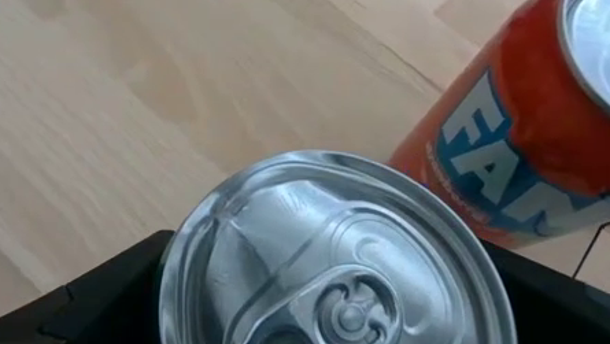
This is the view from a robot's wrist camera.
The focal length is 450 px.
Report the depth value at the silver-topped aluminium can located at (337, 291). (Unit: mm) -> About 68 millimetres
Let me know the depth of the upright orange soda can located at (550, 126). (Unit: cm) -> About 10.9 centimetres
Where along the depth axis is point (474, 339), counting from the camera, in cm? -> About 6.9 centimetres
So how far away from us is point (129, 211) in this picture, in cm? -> About 20.1 centimetres
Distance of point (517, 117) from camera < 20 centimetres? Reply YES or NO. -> YES
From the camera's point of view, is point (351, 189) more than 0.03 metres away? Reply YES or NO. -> YES
